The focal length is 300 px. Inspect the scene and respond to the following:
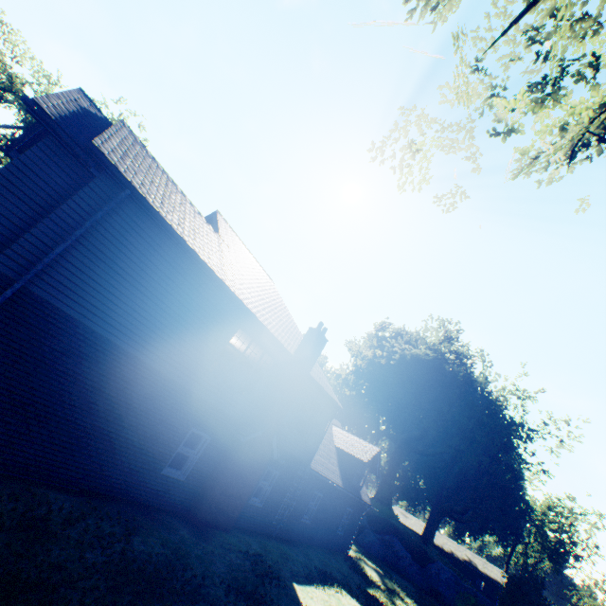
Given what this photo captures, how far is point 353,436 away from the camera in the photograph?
2323 centimetres

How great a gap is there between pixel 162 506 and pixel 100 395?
15.4ft

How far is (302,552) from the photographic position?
15039 millimetres

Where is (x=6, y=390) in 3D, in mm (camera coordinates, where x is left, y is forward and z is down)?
(6678, 6816, 1970)

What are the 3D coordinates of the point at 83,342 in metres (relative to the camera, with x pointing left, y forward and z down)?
(5.63, 7.79, 1.01)

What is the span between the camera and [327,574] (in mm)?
14289

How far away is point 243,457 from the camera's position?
1173cm

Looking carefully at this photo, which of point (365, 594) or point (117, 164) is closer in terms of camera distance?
point (117, 164)

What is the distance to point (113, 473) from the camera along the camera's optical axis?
8781mm

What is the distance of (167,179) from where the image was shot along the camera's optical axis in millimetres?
10852

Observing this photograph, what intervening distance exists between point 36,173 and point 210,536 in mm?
11783

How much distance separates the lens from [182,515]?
10562 millimetres

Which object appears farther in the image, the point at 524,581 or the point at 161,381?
the point at 524,581

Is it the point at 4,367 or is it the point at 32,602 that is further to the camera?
the point at 4,367

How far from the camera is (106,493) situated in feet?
28.6

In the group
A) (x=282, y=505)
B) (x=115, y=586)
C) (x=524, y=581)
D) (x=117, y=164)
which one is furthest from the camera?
(x=524, y=581)

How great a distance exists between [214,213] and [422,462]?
175 ft

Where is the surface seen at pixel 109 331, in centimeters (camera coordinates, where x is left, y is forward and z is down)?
(524, 820, 78)

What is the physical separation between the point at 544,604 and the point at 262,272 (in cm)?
5899

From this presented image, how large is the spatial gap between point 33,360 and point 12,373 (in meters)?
0.44

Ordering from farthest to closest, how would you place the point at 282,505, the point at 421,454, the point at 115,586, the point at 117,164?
the point at 421,454, the point at 282,505, the point at 117,164, the point at 115,586

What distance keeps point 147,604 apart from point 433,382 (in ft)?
142

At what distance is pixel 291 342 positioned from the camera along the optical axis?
14.6 m
